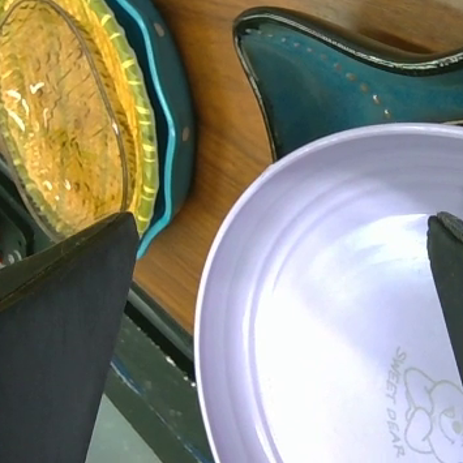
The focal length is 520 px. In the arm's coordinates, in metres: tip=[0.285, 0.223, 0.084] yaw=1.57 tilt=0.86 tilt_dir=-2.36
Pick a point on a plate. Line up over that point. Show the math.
Plate: at (324, 356)
Where the gripper would land: (343, 189)
Gap right in the image ≈ -0.006 m
Gap up in the image ≈ -0.072 m
Image right, in the arm's axes = (cos(yaw), sin(yaw)) = (cos(1.57), sin(1.57)) = (0.001, 1.000)
Image up, in the arm's axes = (-sin(yaw), cos(yaw)) = (-1.000, 0.001)
Move = gap right * image right + gap up * image up = -0.006 * (0.001, 1.000) + (-0.072) * (-1.000, 0.001) = (0.072, -0.006) m
Goal = tip + move = (0.285, 0.223) + (0.072, -0.006) = (0.357, 0.217) m
Distance to move = sqrt(0.072^2 + (-0.006)^2) = 0.072 m
Lined up already (within 0.02 m)? 0.072 >= 0.02, so no
